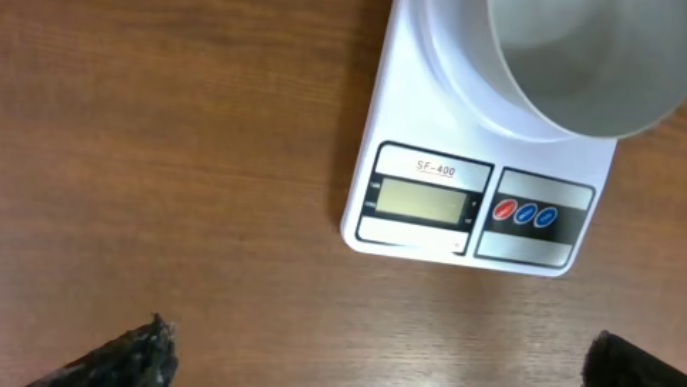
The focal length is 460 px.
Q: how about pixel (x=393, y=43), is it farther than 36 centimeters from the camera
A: no
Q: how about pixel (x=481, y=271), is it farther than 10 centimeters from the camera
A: yes
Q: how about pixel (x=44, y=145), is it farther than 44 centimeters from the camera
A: no
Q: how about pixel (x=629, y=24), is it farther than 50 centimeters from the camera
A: no
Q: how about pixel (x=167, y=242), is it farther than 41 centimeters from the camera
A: no
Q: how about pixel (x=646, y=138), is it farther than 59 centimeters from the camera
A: no
